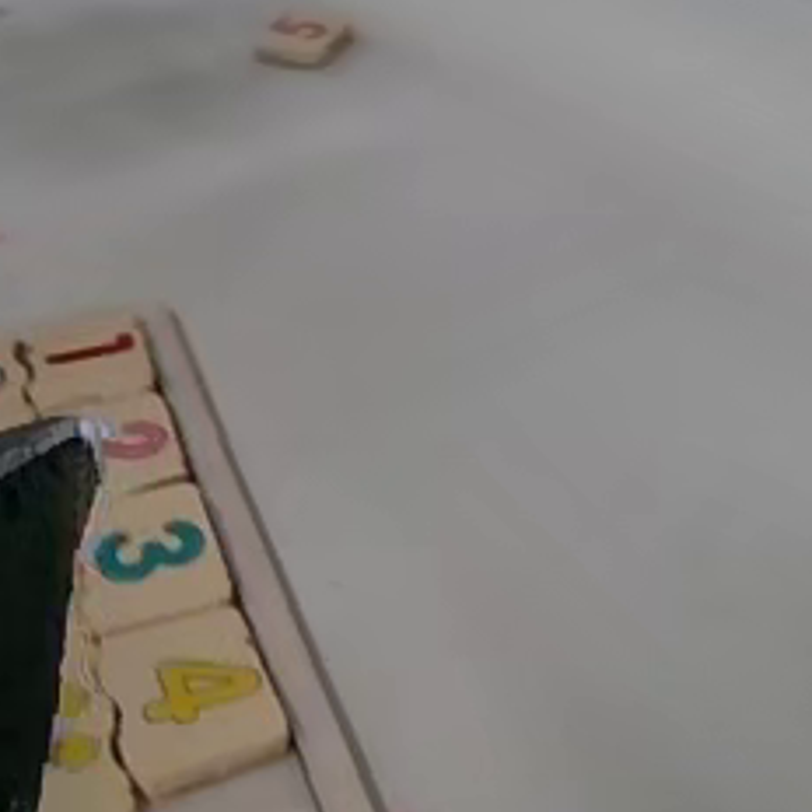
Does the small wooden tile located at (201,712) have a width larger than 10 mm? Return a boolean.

true

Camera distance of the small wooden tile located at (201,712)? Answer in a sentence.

In camera coordinates, the small wooden tile located at (201,712) has a depth of 23.5 cm.

